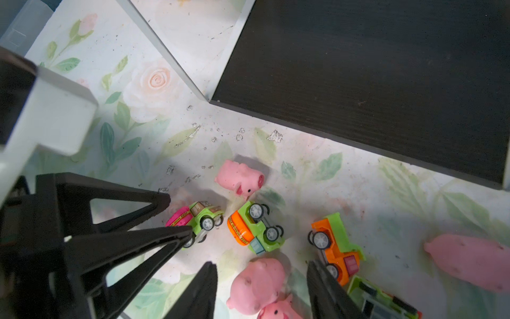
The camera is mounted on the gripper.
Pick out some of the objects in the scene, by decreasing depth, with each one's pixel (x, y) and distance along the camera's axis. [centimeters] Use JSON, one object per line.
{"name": "pink toy pig", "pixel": [240, 178], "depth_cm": 17.4}
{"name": "green toy truck", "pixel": [250, 225], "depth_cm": 15.8}
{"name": "pink toy pig", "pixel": [259, 285], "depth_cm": 14.4}
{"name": "orange toy truck", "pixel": [341, 257], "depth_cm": 13.6}
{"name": "green toy truck", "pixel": [374, 302], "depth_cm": 11.8}

